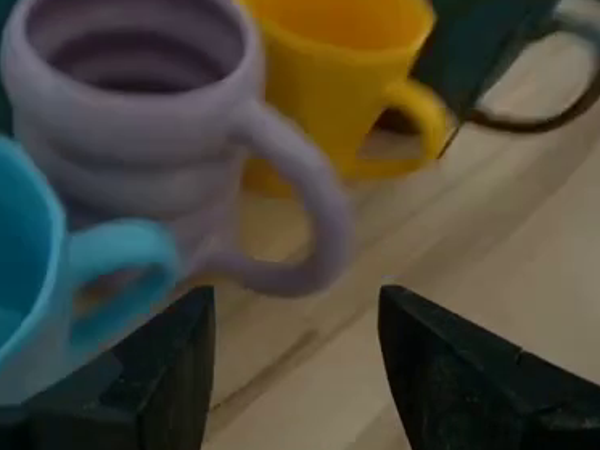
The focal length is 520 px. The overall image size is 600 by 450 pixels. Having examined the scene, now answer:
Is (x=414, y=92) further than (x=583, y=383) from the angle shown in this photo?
Yes

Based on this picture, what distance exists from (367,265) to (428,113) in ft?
0.413

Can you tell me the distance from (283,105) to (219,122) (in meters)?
0.065

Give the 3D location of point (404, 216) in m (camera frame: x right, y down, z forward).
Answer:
(0.068, -0.006, 0.353)

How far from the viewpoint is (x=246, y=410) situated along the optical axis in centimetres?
25.2

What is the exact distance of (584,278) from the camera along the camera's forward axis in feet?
1.193

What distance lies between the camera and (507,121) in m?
0.304

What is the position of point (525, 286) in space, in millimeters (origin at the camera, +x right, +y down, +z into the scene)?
(143, 39, 345)

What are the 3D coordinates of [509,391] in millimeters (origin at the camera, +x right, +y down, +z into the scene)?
(25, 20, 65)

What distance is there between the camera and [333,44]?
27.2 centimetres

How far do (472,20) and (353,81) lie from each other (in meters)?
0.079

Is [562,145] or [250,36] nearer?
[250,36]

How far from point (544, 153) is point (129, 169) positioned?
1.226ft

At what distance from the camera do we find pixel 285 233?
314 millimetres

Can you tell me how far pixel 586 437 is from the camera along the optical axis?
0.171 ft

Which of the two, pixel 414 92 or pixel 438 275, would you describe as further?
pixel 438 275

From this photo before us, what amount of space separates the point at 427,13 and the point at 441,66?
0.039 m

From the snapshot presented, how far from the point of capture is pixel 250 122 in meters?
0.161

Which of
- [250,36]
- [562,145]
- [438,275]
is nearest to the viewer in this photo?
[250,36]

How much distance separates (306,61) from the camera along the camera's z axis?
197 millimetres

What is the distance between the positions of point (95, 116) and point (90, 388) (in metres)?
0.097

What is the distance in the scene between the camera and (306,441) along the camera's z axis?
25.1cm

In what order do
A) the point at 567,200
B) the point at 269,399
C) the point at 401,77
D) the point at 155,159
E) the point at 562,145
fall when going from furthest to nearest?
the point at 562,145 → the point at 567,200 → the point at 269,399 → the point at 401,77 → the point at 155,159
